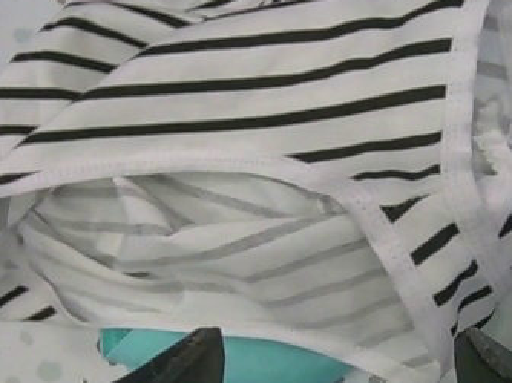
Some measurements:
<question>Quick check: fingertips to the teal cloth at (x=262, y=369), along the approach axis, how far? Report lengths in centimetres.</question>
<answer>7.6 centimetres</answer>
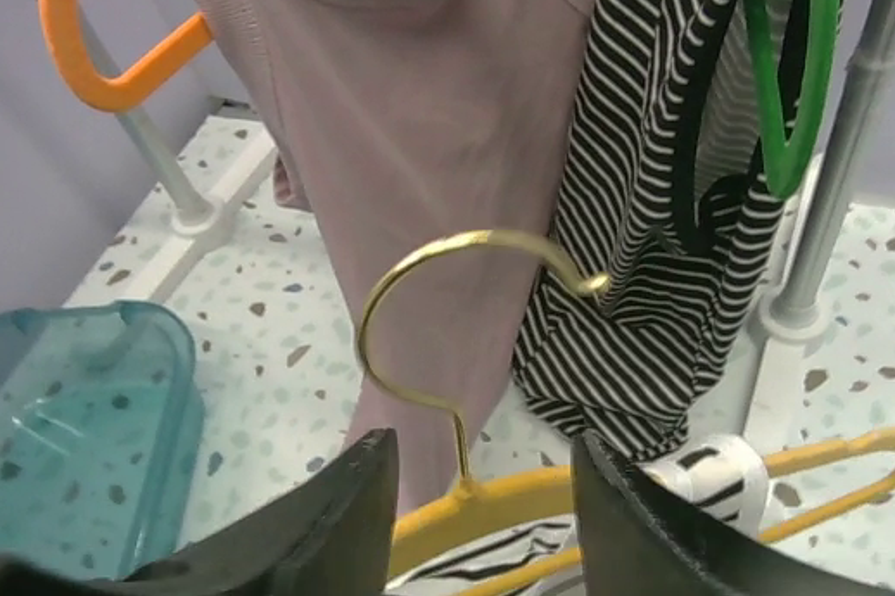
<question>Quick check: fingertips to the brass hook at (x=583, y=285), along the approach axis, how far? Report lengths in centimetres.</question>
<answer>24.6 centimetres</answer>
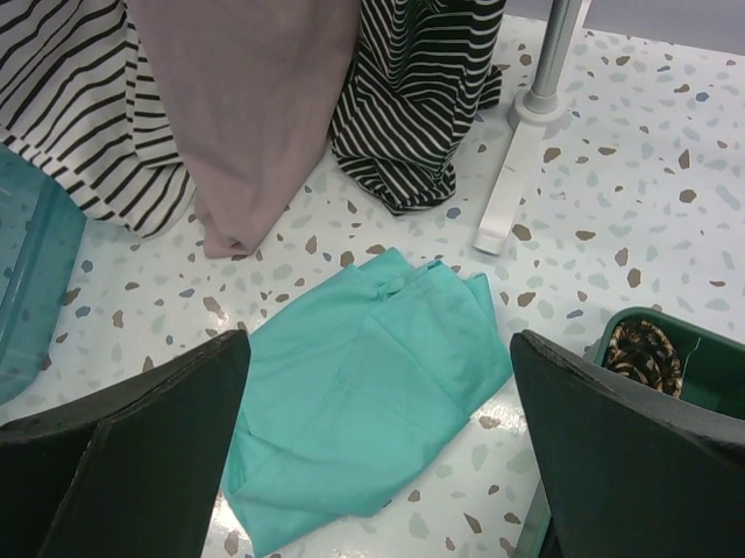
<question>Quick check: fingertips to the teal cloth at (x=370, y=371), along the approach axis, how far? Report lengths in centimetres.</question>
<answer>11.6 centimetres</answer>
